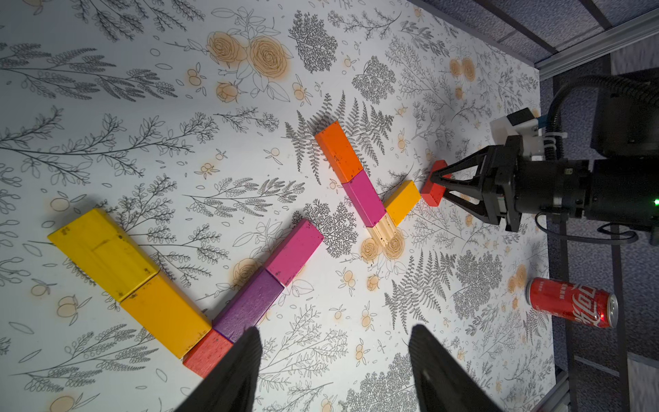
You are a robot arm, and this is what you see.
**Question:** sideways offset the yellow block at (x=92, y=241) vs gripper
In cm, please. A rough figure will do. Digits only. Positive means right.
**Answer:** -17

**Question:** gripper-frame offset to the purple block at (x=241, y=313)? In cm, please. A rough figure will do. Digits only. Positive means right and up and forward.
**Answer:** [-8, -9, 8]

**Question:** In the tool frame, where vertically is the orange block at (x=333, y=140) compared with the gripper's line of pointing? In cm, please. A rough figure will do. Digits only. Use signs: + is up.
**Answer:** 3

